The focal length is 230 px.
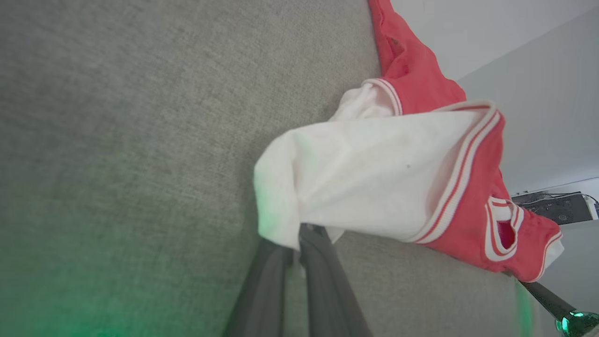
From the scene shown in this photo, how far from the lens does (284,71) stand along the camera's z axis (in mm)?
112

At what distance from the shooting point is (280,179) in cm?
7.6

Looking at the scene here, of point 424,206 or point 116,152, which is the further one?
point 424,206

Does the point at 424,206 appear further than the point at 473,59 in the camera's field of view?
No

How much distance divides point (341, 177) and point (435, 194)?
0.161 feet

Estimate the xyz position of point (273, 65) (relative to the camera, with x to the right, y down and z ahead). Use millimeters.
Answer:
(-11, -45, 109)

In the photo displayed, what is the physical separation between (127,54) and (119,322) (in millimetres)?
80

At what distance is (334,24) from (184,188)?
0.141 m

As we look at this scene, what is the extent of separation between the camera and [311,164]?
0.082 meters

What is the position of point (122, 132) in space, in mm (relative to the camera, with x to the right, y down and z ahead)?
(-53, -9, 69)

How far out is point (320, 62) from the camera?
13.0 cm

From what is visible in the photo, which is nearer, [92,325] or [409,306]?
[92,325]

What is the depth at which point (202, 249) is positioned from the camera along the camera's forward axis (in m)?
0.074

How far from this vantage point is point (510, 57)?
0.581 meters

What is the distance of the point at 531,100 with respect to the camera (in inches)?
26.59

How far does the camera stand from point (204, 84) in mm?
87

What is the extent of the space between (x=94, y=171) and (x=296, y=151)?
0.060 m
